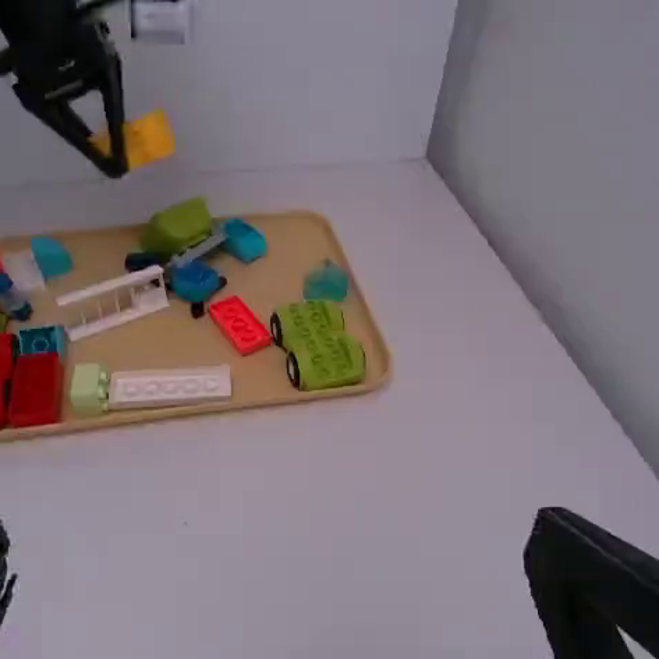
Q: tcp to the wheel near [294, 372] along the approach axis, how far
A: 12.5 inches
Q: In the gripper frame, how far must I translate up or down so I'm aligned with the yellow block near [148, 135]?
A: 1.3 inches up
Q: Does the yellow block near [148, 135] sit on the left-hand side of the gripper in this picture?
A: yes
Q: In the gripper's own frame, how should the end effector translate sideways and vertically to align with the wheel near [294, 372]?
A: 0.8 inches right; 5.7 inches down
